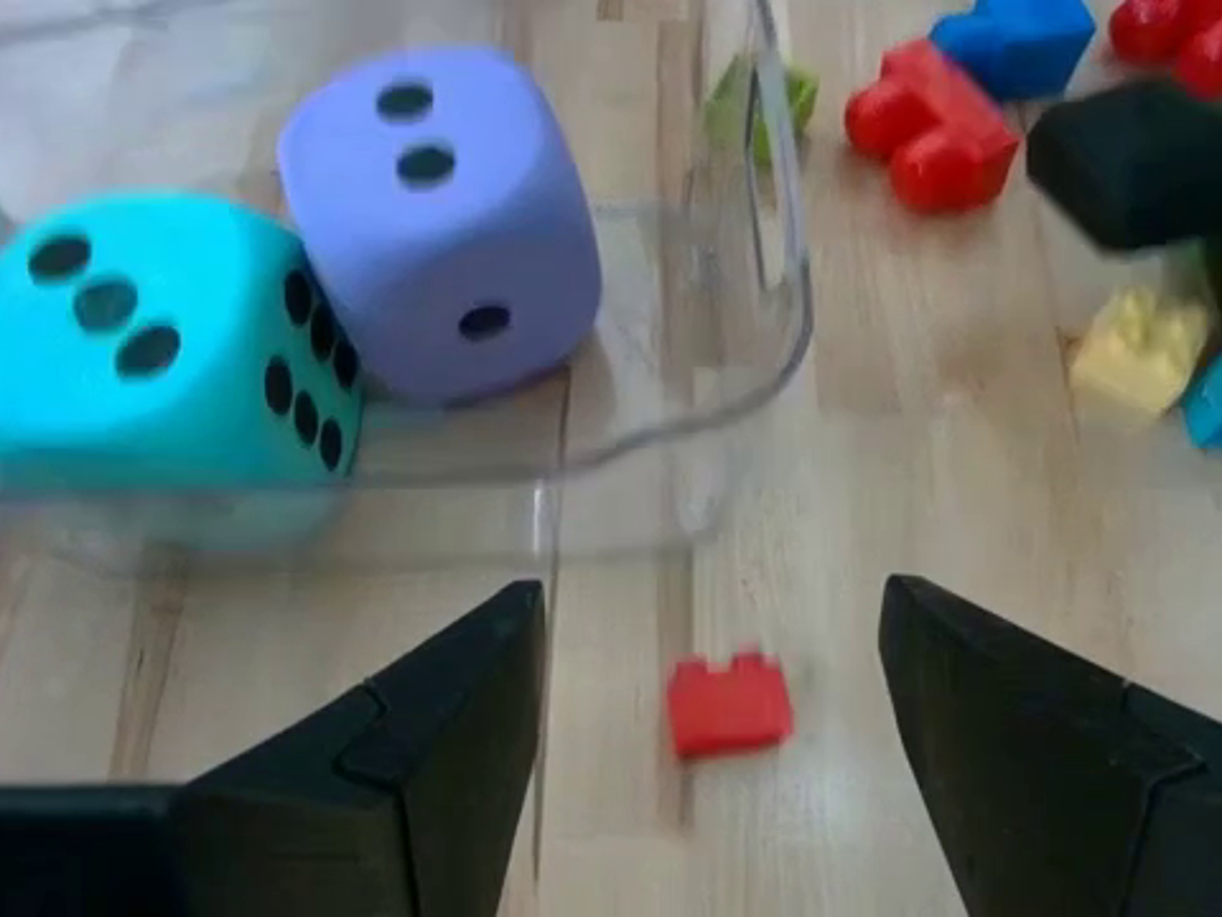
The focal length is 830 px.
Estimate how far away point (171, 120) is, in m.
0.36
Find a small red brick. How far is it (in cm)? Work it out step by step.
Pixel: (729, 706)
Opposite edges: (668, 710), (786, 694)
Apparent size = √((786 − 668)² + (710 − 694)²) = 119 px
Real size ≈ 3.2 cm
Depth = focal length × real size / apparent size = 830 × 3.2 / 119 = 22.3 cm
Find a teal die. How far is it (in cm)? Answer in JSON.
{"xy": [143, 345], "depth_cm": 20.8}
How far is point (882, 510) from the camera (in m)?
0.27
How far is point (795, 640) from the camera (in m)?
0.26
